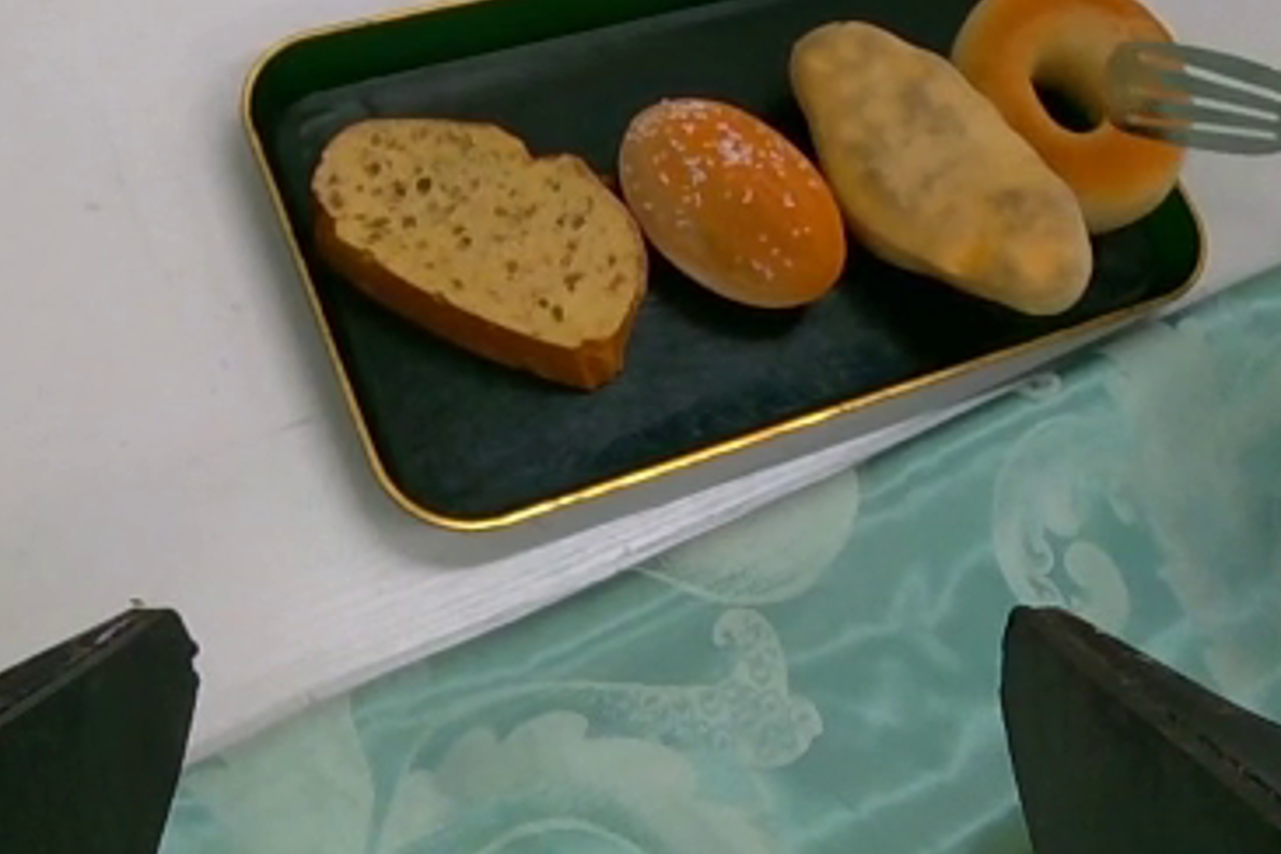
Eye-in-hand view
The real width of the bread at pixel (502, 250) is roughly 7.0 centimetres.
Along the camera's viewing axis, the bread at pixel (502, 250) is 43.2 centimetres out.
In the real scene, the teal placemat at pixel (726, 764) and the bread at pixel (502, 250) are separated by 17.4 centimetres, point to point.
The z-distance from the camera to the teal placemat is 41.3 centimetres.
